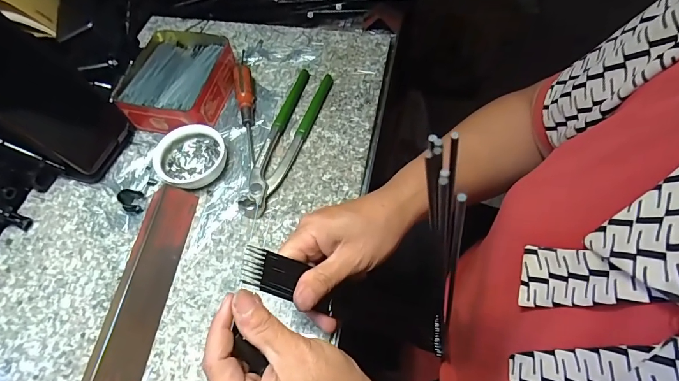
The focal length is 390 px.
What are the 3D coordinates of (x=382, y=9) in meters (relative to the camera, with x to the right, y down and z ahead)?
(0.061, -0.257, 0.549)

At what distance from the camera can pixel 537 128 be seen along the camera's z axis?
0.349 m

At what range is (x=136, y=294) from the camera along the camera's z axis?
340 mm

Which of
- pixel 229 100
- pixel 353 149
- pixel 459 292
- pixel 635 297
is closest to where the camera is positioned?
pixel 635 297

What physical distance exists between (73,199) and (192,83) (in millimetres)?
180

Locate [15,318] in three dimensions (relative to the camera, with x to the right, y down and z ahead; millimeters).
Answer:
(-294, 116, 353)

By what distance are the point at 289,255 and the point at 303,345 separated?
7.4 centimetres

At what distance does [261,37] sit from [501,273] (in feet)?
1.409

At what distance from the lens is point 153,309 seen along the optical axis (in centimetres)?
34.4

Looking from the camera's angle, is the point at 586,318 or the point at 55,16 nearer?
the point at 586,318

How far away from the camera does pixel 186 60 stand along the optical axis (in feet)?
1.575

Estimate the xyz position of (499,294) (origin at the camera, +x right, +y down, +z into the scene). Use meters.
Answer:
(0.124, 0.080, 0.299)

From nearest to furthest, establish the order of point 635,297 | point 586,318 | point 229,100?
point 635,297
point 586,318
point 229,100

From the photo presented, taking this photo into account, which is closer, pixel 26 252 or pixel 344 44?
pixel 26 252

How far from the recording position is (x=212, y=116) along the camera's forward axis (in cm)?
44.6

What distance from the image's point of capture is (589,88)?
0.281 metres

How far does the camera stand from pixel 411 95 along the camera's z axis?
0.908 m

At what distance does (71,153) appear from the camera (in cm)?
39.1

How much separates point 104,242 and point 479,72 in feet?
3.936

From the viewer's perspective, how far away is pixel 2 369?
33.0 centimetres

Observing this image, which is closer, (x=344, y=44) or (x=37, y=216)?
(x=37, y=216)

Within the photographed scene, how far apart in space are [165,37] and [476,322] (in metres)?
0.478

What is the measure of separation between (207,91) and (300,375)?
0.326 meters
